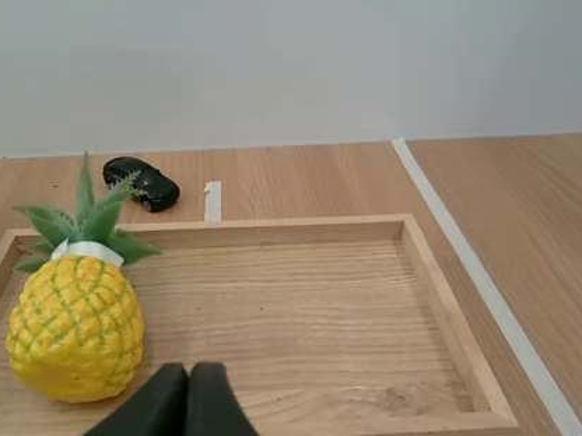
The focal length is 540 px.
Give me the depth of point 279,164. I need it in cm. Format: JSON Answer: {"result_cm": 45.9}
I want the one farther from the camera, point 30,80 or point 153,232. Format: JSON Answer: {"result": "point 30,80"}
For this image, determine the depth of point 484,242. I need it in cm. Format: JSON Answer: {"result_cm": 37.1}
